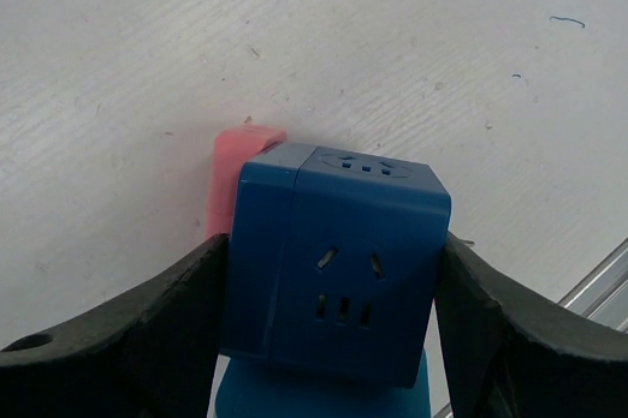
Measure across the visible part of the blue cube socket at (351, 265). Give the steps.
True size ≈ 5.6 cm
Endpoints: (230, 244), (435, 280)
Apparent size = √((435 - 230)² + (280 - 244)²) = 208 px
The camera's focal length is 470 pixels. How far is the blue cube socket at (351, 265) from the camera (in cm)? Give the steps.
Distance = focal length · true size / apparent size = 470 · 5.6 / 208 = 12.7 cm
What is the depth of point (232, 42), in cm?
20.1
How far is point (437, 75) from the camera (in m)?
0.23
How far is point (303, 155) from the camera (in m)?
0.15
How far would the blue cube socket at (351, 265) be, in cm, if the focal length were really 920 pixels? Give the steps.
Distance = focal length · true size / apparent size = 920 · 5.6 / 208 = 24.8 cm
